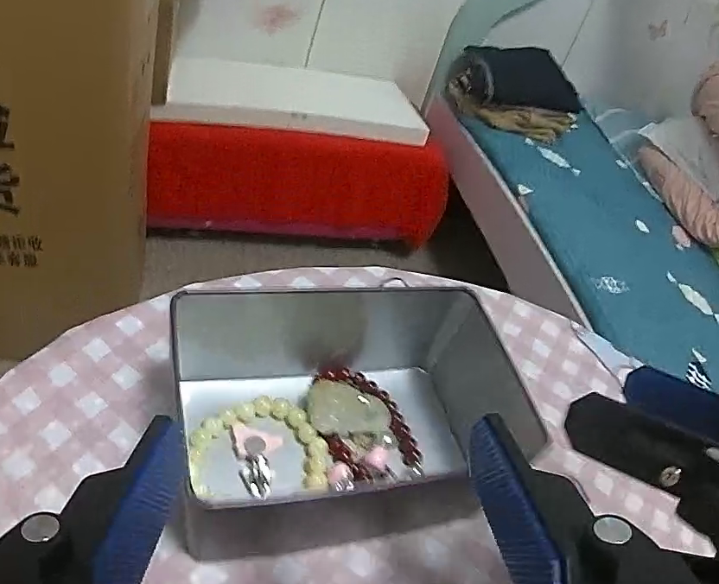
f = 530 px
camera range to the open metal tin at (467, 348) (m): 0.27
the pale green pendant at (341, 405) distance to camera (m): 0.26
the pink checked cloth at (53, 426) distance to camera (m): 0.22
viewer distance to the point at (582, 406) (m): 0.15
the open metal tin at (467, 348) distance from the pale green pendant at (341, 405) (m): 0.07
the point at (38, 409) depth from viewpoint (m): 0.22
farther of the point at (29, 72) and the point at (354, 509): point at (29, 72)
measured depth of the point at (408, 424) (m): 0.28
